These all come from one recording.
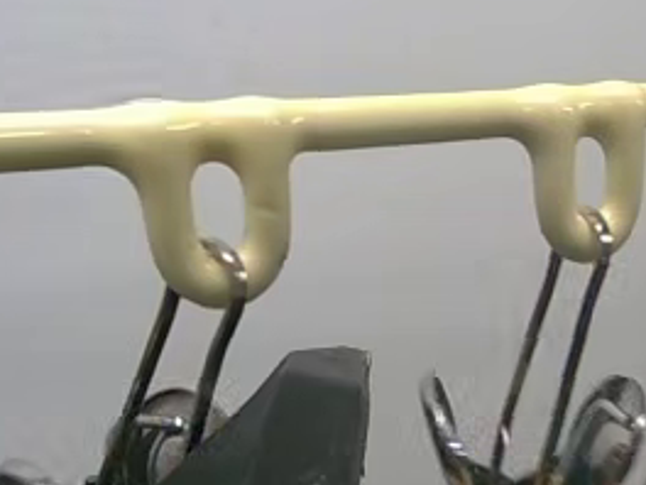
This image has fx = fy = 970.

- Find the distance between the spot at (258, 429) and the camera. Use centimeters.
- About 8.3 centimeters.
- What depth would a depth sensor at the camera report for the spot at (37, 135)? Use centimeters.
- About 11.9 centimeters.
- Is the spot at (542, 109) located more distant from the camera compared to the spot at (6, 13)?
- No.
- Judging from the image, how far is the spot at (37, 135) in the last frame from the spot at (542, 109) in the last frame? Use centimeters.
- About 6.5 centimeters.
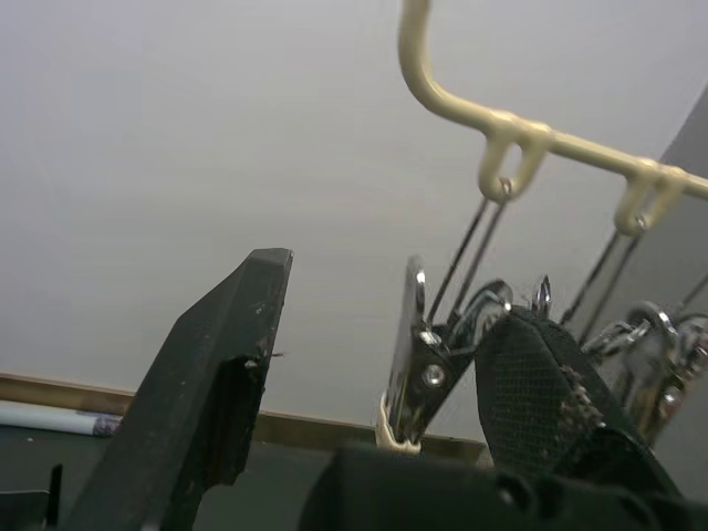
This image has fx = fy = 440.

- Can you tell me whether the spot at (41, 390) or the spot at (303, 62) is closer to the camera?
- The spot at (303, 62).
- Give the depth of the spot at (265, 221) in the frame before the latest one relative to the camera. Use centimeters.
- About 13.7 centimeters.
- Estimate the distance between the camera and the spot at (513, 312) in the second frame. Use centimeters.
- About 9.0 centimeters.
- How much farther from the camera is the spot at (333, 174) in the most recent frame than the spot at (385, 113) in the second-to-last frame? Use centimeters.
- 49.9 centimeters.
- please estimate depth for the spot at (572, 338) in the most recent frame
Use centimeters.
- About 8.0 centimeters.
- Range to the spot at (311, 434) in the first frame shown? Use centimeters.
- About 8.2 centimeters.
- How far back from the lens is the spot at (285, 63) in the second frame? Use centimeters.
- About 56.3 centimeters.
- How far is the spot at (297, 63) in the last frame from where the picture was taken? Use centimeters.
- About 56.3 centimeters.
